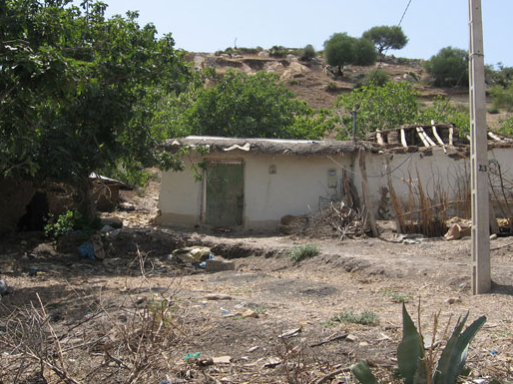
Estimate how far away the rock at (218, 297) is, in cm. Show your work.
Endpoints: (204, 297), (232, 297)
Real span ≈ 31.3 cm
Span in the image = 232 - 204 = 28 px
Focal length ≈ 550 px
Depth = focal length × real span / span in the image = 550 × 31.3 / 28 = 614.8 cm
